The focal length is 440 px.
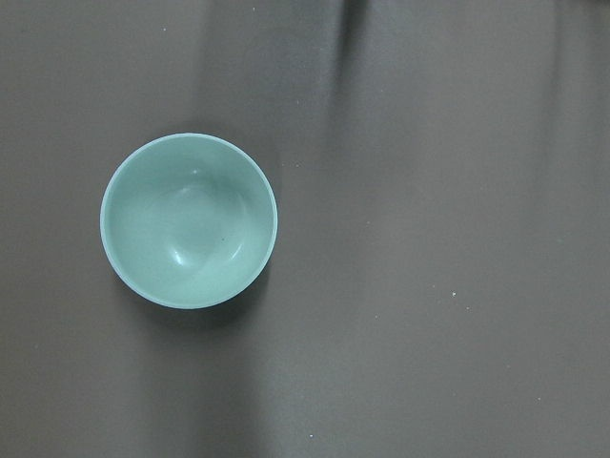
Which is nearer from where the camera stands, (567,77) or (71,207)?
(71,207)

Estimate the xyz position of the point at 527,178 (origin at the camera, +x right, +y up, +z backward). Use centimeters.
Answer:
(20.5, 4.5, -40.9)

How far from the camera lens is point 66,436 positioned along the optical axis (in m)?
0.379

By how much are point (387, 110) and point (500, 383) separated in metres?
0.268

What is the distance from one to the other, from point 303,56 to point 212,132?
10.9cm

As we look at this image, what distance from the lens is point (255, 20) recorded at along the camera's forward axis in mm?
406

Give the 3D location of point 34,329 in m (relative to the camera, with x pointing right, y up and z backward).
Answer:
(-0.236, -0.089, -0.383)

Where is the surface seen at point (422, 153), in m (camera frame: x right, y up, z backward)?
(0.107, 0.069, -0.406)

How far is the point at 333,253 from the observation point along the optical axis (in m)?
0.398

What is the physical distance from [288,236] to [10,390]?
0.275m

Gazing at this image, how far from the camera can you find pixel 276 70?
404 millimetres

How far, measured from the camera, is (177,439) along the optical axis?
15.07 inches

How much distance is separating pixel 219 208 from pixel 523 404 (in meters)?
0.325

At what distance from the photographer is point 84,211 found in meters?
0.390

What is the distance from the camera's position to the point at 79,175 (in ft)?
1.285

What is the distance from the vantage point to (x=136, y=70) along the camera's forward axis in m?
0.399

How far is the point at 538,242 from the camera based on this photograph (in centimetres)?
40.6

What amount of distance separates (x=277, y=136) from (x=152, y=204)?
0.125 metres

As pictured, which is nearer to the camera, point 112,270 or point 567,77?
point 112,270

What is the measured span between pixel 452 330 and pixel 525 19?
30.1cm
